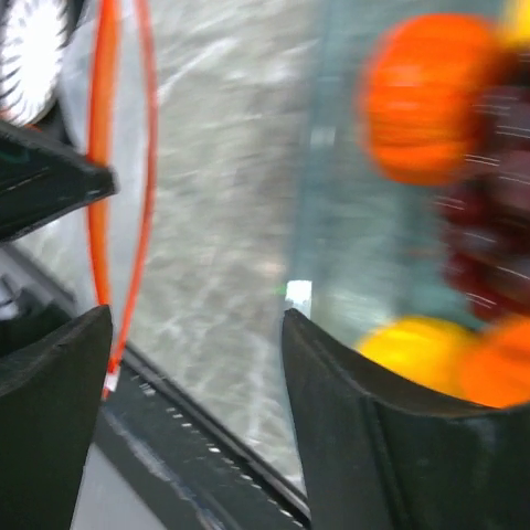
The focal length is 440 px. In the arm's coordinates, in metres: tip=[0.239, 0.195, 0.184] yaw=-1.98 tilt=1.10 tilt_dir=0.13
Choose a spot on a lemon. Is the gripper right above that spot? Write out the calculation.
Lemon: pixel (423, 348)
Where the gripper would land: (400, 291)
Error right in the image ~ 0.032 m
Error up in the image ~ -0.024 m
Image right, in the arm's axes = (cos(yaw), sin(yaw)) = (cos(-1.98), sin(-1.98)) = (-0.398, -0.917)
Image up, in the arm's axes = (-sin(yaw), cos(yaw)) = (0.917, -0.398)
Move = error right * image right + error up * image up = 0.032 * (-0.398, -0.917) + (-0.024) * (0.917, -0.398) = (-0.035, -0.020) m
Target = tip + move = (0.239, 0.195) + (-0.035, -0.020) = (0.204, 0.175) m
Distance to move = sqrt((-0.035)**2 + (-0.020)**2) = 0.040 m
Lined up (within 0.02 m)? 0.040 >= 0.02, so no
